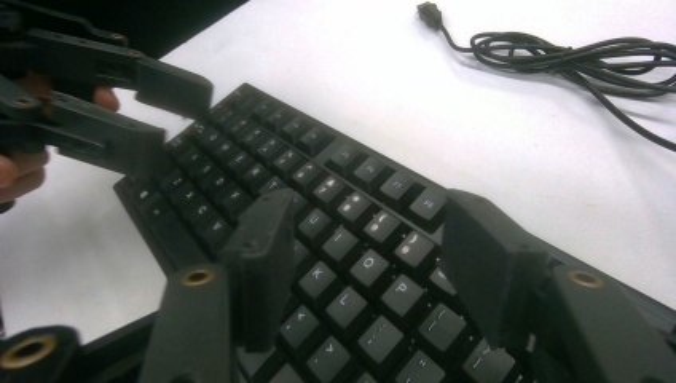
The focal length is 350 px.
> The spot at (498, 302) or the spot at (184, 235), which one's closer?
spot at (498, 302)
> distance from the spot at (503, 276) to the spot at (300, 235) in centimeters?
12
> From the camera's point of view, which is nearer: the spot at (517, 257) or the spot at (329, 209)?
spot at (517, 257)
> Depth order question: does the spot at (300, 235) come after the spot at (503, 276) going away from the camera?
Yes
